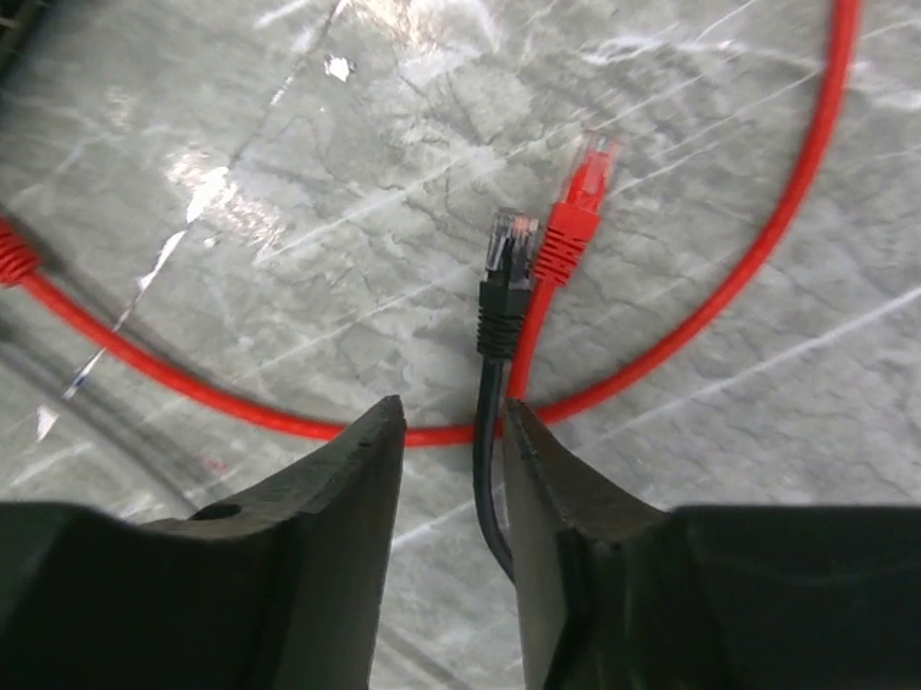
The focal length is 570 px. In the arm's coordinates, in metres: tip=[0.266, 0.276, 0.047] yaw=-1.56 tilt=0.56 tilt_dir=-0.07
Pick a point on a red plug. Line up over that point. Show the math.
Red plug: at (573, 222)
Spot straight below the gripper: (451, 366)
Offset right in the image ≈ 0.036 m
Offset up in the image ≈ 0.047 m
Image right, in the arm's axes = (cos(yaw), sin(yaw)) = (cos(-1.56), sin(-1.56)) = (0.011, -1.000)
Image up, in the arm's axes = (-sin(yaw), cos(yaw)) = (1.000, 0.011)
Move = offset right * image right + offset up * image up = 0.036 * (0.011, -1.000) + 0.047 * (1.000, 0.011) = (0.047, -0.035) m
Goal = tip + move = (0.266, 0.276) + (0.047, -0.035) = (0.313, 0.241) m
Distance to move = sqrt(0.047^2 + (-0.035)^2) = 0.059 m
Lined up before moving (within 0.02 m)? 0.059 >= 0.02, so no
